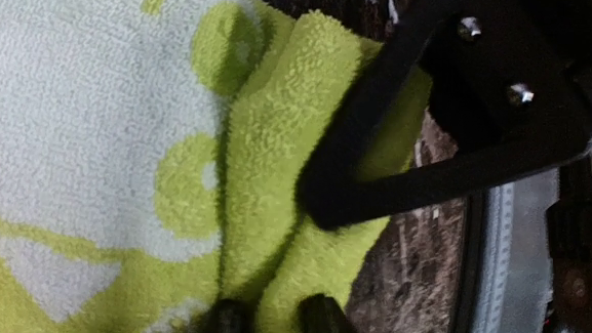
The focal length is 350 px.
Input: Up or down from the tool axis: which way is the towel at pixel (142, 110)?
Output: The gripper should go up.
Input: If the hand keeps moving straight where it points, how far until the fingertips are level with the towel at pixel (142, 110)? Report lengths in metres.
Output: I'd say 0.016 m.
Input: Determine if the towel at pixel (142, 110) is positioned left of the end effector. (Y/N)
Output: Y
